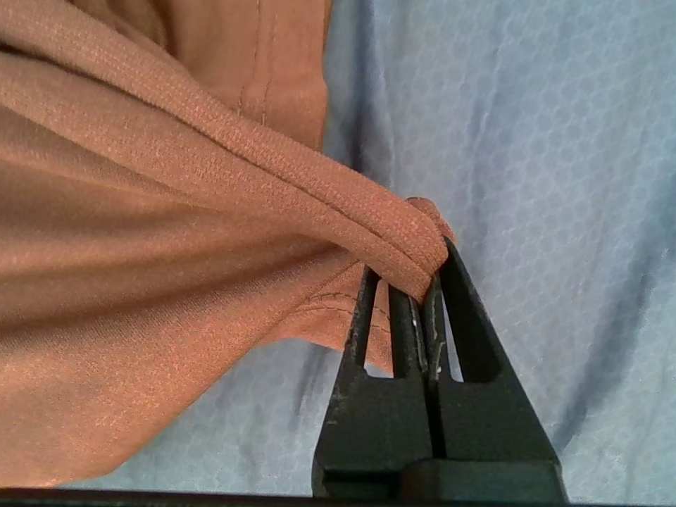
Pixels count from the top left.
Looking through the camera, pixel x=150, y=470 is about 7.4 in away.
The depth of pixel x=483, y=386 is 3.1 in.
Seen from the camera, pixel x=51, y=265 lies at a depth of 5.8 in.
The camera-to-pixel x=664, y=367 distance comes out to 6.9 in.
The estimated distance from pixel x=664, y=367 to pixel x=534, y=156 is 4.1 in.
